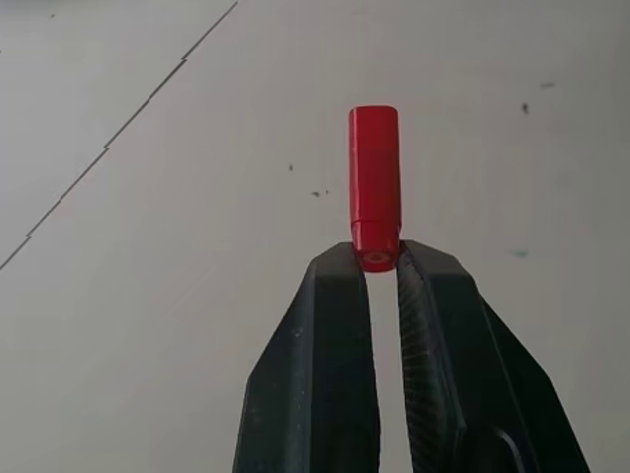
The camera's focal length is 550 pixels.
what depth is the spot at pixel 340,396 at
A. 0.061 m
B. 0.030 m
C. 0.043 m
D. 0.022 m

A. 0.061 m

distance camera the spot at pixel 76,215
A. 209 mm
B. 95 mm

A. 209 mm

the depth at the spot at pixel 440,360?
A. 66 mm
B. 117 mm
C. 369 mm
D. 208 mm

A. 66 mm

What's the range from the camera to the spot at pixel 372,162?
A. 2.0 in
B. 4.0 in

B. 4.0 in

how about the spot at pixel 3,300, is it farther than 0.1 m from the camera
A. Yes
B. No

A. Yes

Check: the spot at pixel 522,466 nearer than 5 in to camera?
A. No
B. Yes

B. Yes

